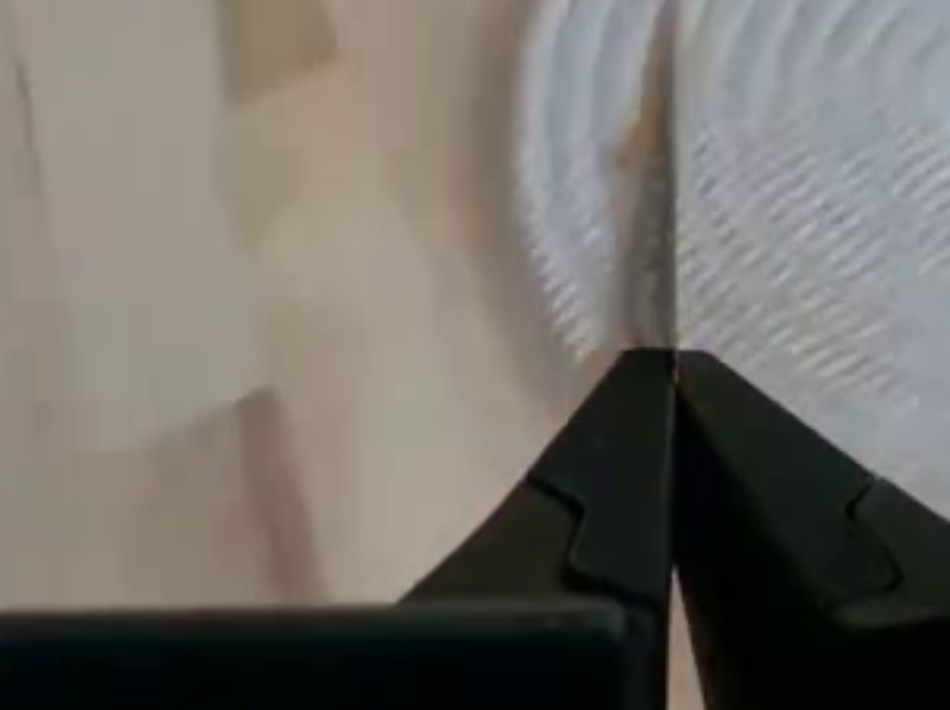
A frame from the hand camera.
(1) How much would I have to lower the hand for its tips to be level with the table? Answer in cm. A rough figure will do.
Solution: 10 centimetres.
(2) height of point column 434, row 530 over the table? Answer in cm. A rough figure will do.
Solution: 0 centimetres.
